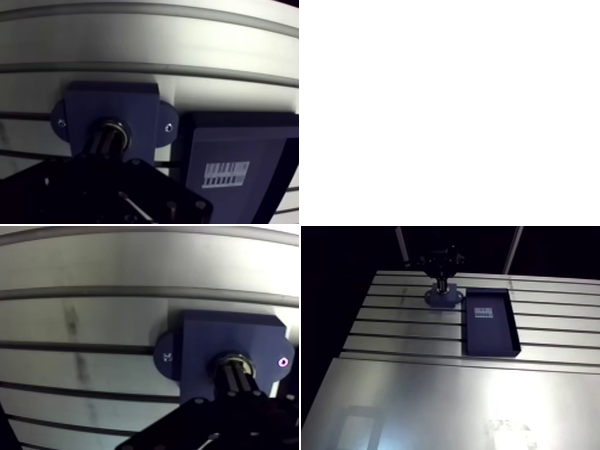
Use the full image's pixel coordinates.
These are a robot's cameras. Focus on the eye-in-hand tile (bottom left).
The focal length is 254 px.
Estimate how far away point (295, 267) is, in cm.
17.5
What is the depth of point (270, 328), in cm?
17.4
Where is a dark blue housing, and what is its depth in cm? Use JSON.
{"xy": [196, 344], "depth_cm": 17.8}
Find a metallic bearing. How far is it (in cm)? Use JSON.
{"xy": [237, 360], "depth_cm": 17.7}
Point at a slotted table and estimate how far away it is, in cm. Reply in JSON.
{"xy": [108, 266], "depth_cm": 17.4}
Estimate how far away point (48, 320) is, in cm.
19.2
